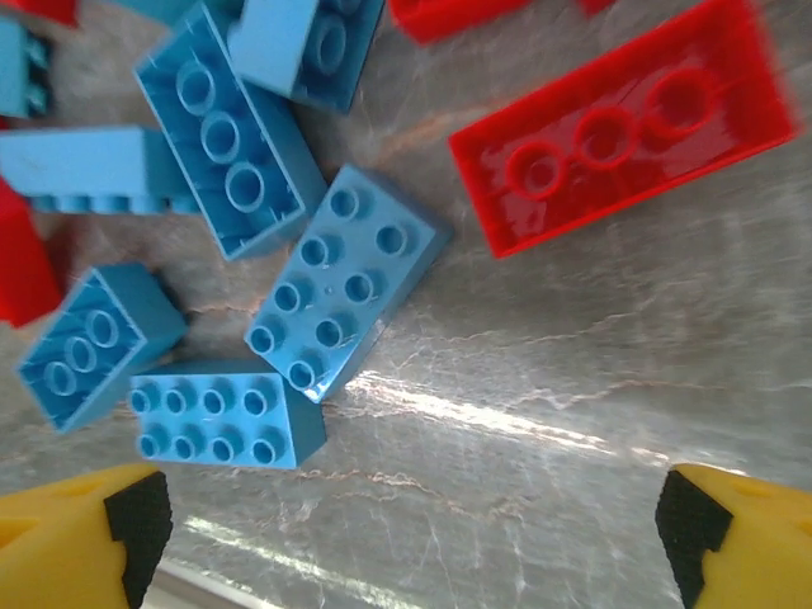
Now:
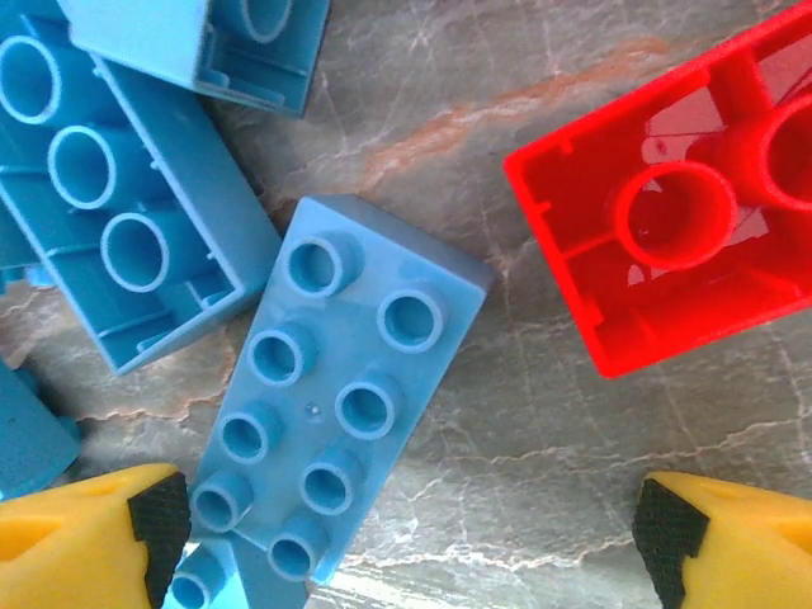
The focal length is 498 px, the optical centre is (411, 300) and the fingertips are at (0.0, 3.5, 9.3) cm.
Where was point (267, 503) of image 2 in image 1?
[292, 340]
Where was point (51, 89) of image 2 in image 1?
[208, 94]
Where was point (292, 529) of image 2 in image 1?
[304, 358]
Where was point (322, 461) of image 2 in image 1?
[329, 316]
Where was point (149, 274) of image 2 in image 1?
[251, 200]
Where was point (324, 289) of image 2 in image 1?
[347, 217]
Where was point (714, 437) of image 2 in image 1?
[586, 324]
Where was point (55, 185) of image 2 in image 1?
[204, 148]
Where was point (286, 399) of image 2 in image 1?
[315, 278]
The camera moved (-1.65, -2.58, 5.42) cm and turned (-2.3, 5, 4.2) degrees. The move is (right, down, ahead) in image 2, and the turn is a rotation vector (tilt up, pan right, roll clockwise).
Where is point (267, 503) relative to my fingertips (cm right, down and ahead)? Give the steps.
Match in image 1: (292, 340)
Lens distortion: small
Without the rotation = (292, 340) rotated by (2.3, -5, -4.2) degrees = (248, 331)
Parallax in y = 331 - 503 = -172 px
Pixels from centre = 331 - 300 = 31 px
Depth = (focal length * move down - pixels from centre * move ahead) / parallax = (498 * (-2.58) - 31 * 5.42) / (-172) = (-1284.84 - 168.02) / (-172) = -1452.86 / (-172) = 8.4 cm
Right of the camera = (x - centre x) * depth / focal length = (267 - 411) * 8.4 / 498 = -2.4 cm
Down from the camera = (y - centre y) * depth / focal length = (503 - 300) * 8.4 / 498 = 3.4 cm
Offset = (right, down, depth) - fingertips = (-2.4, 3.4, 8.4) - (0.0, 3.5, 9.3) = (-2.4, -0.1, -0.9) cm
If I closed now, would that point be between the fingertips? maybe
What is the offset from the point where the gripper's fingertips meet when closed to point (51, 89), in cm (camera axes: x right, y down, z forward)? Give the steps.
Match in image 1: (208, 94)
Lens distortion: small
Without the rotation = (208, 94) rotated by (2.3, -5, -4.2) degrees = (135, 79)
Parallax in x = 135 - 51 = 84 px
Pixels from centre = 135 - 411 = -276 px
Depth = (focal length * move right - pixels from centre * move ahead) / parallax = (498 * (-1.65) - (-276) * 5.42) / 84 = (-821.7 - (-1495.92)) / 84 = 674.22 / 84 = 8.0 cm
Right of the camera = (x - centre x) * depth / focal length = (51 - 411) * 8.0 / 498 = -5.8 cm
Down from the camera = (y - centre y) * depth / focal length = (89 - 300) * 8.0 / 498 = -3.4 cm
Offset = (right, down, depth) - fingertips = (-5.8, -3.4, 8.0) - (0.0, 3.5, 9.3) = (-5.8, -6.9, -1.3) cm
If I closed now, would that point be between the fingertips? no
